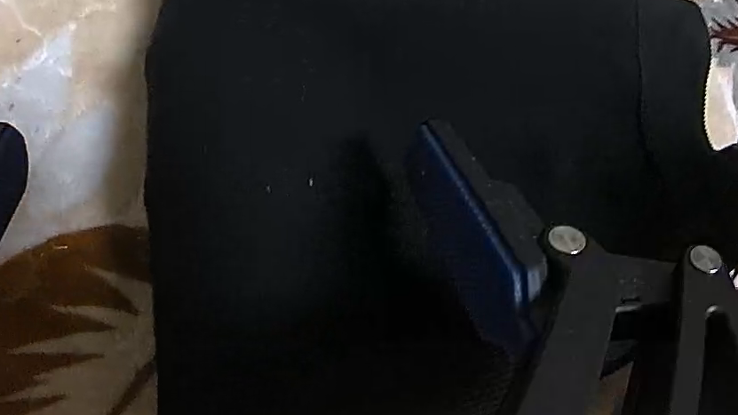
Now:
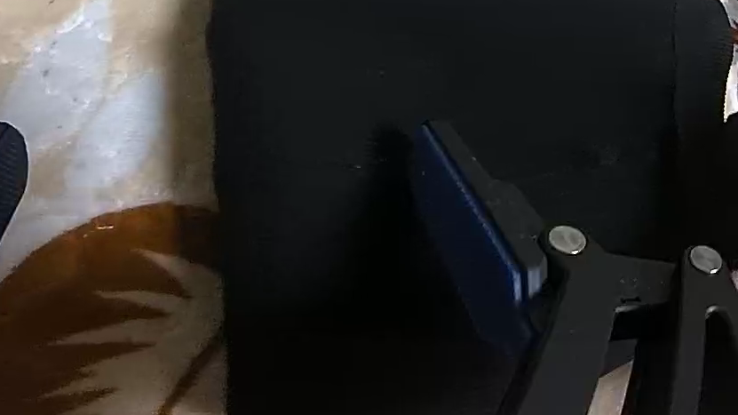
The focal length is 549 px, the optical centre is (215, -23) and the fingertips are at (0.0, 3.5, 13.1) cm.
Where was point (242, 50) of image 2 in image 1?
[185, 81]
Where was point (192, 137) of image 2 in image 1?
[143, 164]
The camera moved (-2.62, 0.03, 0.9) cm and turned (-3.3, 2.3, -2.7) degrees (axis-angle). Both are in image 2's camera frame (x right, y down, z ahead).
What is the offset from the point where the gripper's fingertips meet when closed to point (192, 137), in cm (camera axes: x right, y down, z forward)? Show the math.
Same point in image 1: (143, 164)
Lens distortion: small
Without the rotation = (143, 164) rotated by (3.3, -2.3, 2.7) degrees = (114, 126)
Parallax in x = 114 − 192 = -78 px
Pixels from centre = 114 − 215 = -101 px
Depth = (focal length × move right − pixels from centre × move ahead) ÷ parallax = (549 × (-2.62) − (-101) × 0.9) ÷ (-78) = (-1438.38 − (-90.9)) ÷ (-78) = -1347.48 ÷ (-78) = 17.3 cm
Right of the camera ≈ -0.8 cm
Down from the camera ≈ 5.2 cm
Offset = (right, down, depth) − fingertips = (-0.8, 5.2, 17.3) − (0.0, 3.5, 13.1) = (-0.8, 1.7, 4.2) cm
Between the fingers? no
